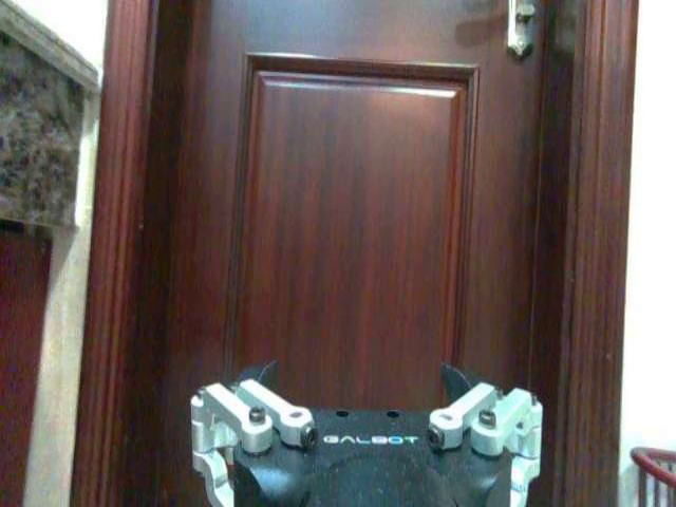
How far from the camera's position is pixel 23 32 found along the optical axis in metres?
0.44

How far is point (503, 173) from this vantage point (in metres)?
0.63

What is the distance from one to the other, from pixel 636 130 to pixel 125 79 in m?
0.81

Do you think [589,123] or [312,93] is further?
[312,93]

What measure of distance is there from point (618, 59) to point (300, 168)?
1.711ft

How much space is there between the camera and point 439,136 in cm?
63.9

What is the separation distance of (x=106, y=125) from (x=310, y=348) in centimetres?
44.7

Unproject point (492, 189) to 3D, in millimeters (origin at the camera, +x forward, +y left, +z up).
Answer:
(627, -273, 93)

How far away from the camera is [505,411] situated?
13.7 cm

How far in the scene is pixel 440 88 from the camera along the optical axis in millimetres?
644

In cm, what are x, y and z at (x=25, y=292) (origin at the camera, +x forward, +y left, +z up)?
(53.1, 50.0, -4.2)

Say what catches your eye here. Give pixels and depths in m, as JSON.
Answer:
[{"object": "door panel", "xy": [354, 211], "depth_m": 0.644}, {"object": "hamper", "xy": [655, 470], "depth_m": 0.436}]

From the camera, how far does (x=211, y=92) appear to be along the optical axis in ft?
2.20

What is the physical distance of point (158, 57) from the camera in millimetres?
590

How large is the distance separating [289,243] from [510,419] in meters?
0.55

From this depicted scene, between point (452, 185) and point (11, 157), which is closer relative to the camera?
point (11, 157)

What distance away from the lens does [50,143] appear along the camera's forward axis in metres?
0.51

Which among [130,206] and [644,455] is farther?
[130,206]
